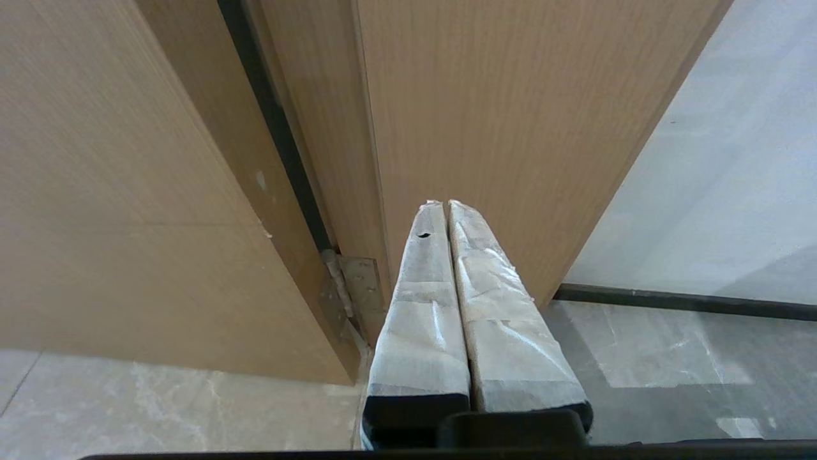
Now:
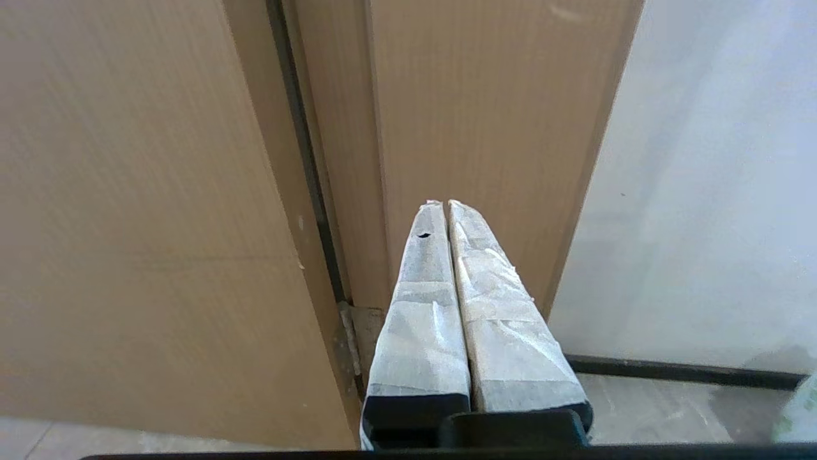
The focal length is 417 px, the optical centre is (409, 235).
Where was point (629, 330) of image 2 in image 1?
[644, 263]
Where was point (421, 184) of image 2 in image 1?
[423, 129]
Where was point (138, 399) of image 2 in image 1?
[118, 339]
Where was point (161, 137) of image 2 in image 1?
[27, 72]
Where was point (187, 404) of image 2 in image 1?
[171, 345]
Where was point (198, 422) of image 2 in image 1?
[186, 358]
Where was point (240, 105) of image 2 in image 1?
[133, 26]
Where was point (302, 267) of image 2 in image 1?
[271, 235]
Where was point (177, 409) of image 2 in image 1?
[161, 348]
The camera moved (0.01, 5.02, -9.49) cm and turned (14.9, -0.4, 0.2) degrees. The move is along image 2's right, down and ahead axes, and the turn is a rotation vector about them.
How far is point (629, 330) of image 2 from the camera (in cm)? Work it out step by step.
Same point in image 1: (644, 263)
Lens distortion: small
Corrected for the turn = (644, 263) rotated by (-14.9, 0.4, -0.2) degrees = (661, 376)
Disparity in y = 376 - 330 = 46 px
Pixels from centre = 376 - 235 = 141 px
Depth = (focal length × move down - pixels from centre × move ahead) / disparity = (417 × 5.02 - 141 × (-9.49)) / 46 = (2093.34 - (-1338.09)) / 46 = 3431.43 / 46 = 74.6 cm
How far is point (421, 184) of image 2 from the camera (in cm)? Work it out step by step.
Same point in image 1: (423, 129)
Lens distortion: small
Corrected for the turn = (423, 129) rotated by (-14.9, 0.4, -0.2) degrees = (425, 240)
Disparity in y = 240 - 184 = 56 px
Pixels from centre = 240 - 235 = 5 px
Depth = (focal length × move down - pixels from centre × move ahead) / disparity = (417 × 5.02 - 5 × (-9.49)) / 56 = (2093.34 - (-47.45)) / 56 = 2140.79 / 56 = 38.2 cm
